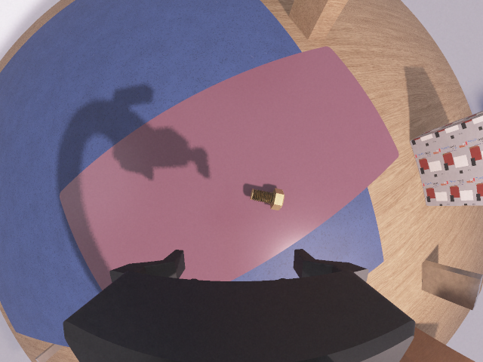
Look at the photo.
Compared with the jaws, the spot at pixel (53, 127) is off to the left.
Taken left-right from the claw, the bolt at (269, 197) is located 39 millimetres right.
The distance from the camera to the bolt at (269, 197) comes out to 243 millimetres.
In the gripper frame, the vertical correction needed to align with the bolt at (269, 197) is 31 millimetres up.
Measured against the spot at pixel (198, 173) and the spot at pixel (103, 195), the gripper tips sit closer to the spot at pixel (198, 173).
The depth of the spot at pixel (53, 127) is 247 millimetres.
